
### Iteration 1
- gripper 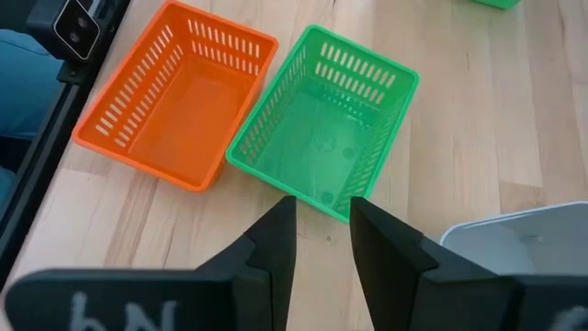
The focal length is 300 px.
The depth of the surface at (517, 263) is 271 mm.

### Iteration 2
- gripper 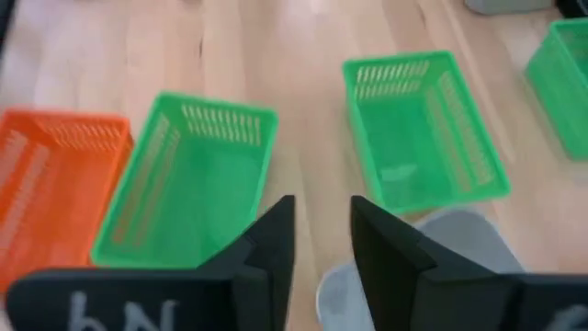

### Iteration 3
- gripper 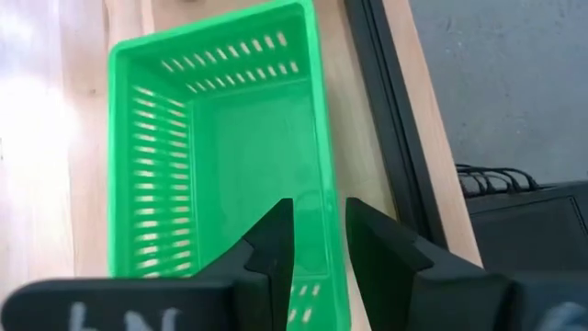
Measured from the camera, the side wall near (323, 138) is 114 mm away.
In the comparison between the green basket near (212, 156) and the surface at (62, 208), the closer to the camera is the green basket near (212, 156).
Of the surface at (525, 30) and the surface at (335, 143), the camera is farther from the surface at (525, 30).
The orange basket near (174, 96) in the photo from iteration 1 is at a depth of 301 mm.
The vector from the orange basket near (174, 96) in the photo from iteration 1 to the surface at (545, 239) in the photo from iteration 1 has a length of 364 mm.

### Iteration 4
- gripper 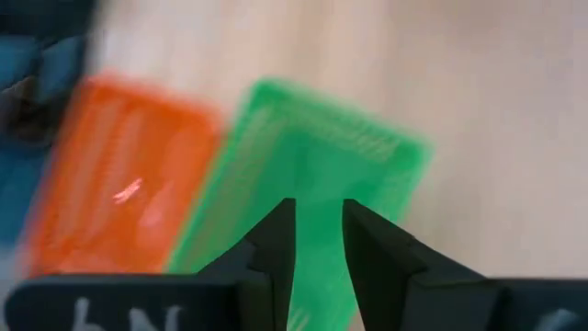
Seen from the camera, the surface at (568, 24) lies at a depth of 195 mm.
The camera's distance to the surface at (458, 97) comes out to 208 mm.
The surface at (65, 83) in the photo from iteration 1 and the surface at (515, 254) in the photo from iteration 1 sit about 466 mm from each other.
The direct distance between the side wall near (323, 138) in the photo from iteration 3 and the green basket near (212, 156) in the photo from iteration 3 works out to 99 mm.
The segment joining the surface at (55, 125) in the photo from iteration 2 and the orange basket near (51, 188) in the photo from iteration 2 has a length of 64 mm.
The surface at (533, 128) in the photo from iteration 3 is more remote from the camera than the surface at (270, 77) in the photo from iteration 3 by 606 mm.
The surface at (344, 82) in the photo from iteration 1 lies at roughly 304 mm from the camera.
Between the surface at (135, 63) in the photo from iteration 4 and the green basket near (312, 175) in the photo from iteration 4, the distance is 205 mm.
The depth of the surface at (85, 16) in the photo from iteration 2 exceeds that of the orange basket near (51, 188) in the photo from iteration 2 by 86 mm.
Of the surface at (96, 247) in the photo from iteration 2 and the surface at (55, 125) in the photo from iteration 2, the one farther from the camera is the surface at (55, 125) in the photo from iteration 2.
